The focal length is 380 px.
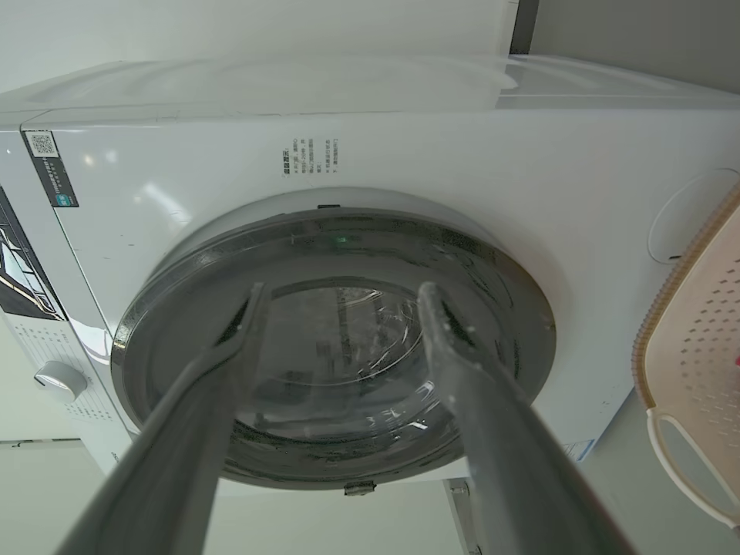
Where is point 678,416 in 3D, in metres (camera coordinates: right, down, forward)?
(0.325, 0.147, 0.416)

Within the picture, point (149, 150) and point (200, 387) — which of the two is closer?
point (200, 387)

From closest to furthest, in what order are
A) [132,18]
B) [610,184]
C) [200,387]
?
1. [200,387]
2. [610,184]
3. [132,18]

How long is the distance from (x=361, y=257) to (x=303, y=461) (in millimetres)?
377

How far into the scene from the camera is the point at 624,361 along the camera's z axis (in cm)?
56.1

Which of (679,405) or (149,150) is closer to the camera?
(149,150)

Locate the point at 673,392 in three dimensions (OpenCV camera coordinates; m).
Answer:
(0.330, 0.125, 0.432)

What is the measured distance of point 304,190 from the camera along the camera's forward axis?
0.330m

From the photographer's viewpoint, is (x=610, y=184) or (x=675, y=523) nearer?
(x=610, y=184)

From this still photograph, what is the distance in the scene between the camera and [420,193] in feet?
1.153

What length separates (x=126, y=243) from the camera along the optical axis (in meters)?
0.336

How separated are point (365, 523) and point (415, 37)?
4.779 ft

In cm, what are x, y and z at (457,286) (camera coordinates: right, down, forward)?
(8.2, 0.7, 36.7)

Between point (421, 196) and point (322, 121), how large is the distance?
0.112m

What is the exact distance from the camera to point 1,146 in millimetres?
278

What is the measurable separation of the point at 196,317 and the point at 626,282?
48.3cm

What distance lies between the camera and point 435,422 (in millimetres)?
543

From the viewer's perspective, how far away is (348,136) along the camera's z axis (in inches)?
12.29

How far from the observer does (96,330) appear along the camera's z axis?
39.2 centimetres

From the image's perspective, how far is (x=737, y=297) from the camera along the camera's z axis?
0.404 m

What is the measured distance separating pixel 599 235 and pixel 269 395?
45.7 centimetres

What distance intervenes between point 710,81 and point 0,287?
859 millimetres

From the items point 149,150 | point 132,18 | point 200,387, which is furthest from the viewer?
point 132,18
